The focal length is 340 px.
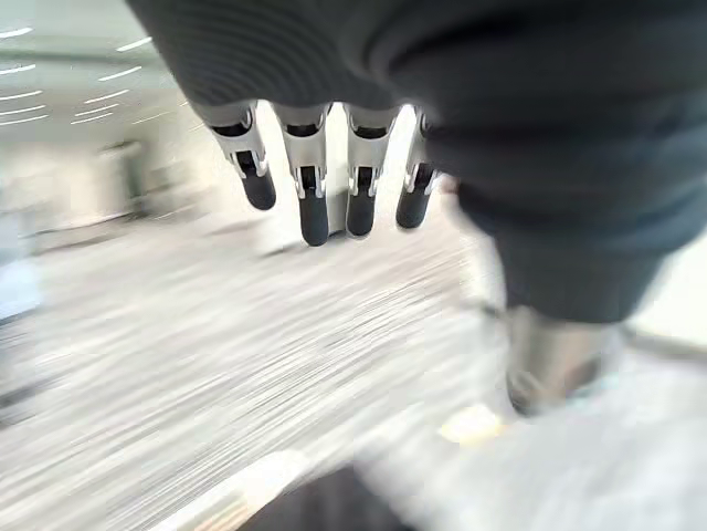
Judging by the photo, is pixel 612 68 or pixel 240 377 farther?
pixel 240 377

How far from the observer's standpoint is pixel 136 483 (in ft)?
2.761

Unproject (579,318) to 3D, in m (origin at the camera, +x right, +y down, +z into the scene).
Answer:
(0.076, 0.011, 0.120)

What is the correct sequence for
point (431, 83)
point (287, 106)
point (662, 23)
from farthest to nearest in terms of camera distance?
point (287, 106) → point (431, 83) → point (662, 23)

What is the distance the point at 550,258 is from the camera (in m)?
0.104

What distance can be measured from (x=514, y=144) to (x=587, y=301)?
0.063 meters

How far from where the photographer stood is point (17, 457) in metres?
0.909

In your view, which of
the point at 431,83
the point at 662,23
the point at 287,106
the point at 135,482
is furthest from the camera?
the point at 135,482

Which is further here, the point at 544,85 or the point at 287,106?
the point at 287,106

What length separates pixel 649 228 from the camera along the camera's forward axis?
0.089 metres

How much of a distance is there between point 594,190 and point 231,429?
103.6cm

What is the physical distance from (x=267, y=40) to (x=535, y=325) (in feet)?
0.412

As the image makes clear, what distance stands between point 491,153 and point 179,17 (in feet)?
0.276

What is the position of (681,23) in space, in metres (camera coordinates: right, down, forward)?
(0.053, -0.044, 0.056)

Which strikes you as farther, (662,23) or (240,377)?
(240,377)

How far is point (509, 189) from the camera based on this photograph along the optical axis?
0.091m

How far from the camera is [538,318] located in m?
0.119

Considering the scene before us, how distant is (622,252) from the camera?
9.4cm

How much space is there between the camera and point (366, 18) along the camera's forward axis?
0.073 metres

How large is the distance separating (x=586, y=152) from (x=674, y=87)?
0.017 meters

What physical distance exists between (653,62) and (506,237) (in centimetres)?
5.1

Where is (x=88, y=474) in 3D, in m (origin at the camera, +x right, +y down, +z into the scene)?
(-0.682, 0.472, 0.865)

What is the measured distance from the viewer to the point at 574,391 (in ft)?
0.491
